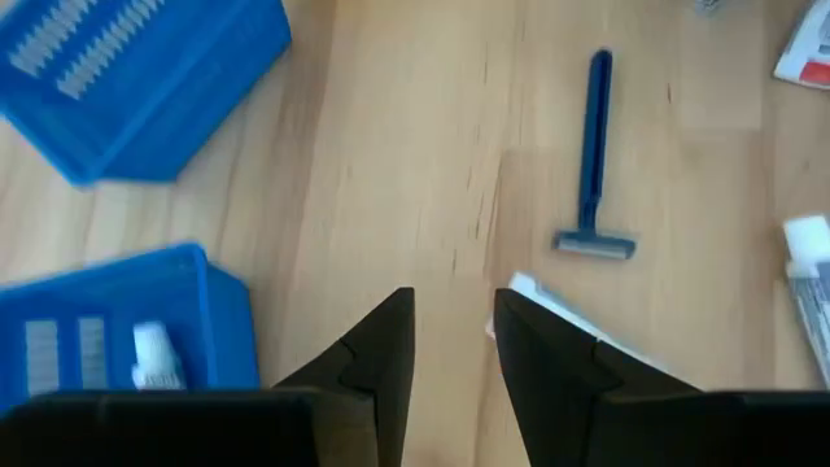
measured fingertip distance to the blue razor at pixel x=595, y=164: 15.2 cm.
